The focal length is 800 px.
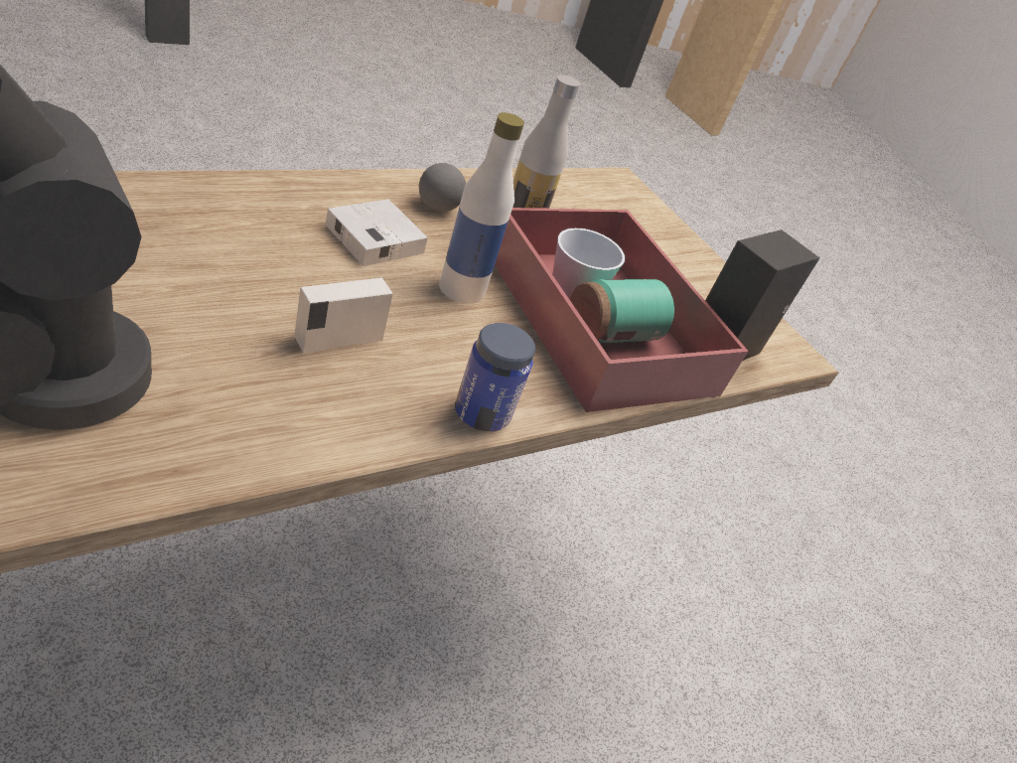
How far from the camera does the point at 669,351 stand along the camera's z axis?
3.372 feet

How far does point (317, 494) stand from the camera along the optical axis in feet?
2.42

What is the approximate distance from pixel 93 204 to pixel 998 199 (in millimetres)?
3941

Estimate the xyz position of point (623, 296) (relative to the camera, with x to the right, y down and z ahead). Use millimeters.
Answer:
(137, -101, 948)

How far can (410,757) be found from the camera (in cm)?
126.4

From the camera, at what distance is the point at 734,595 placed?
1686 millimetres

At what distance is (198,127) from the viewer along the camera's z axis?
2.48 m

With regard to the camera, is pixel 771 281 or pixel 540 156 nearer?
pixel 771 281

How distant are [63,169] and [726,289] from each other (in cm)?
72.3

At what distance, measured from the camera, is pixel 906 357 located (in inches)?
103.42

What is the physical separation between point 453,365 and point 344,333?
0.13m

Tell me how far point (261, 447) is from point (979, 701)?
64.29 inches

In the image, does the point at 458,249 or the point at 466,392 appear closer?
the point at 466,392

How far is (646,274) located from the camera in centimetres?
109.4

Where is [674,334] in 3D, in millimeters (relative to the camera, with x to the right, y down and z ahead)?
(220, -62, 1051)

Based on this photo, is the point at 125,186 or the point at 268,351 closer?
the point at 268,351

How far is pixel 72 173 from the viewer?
0.56m
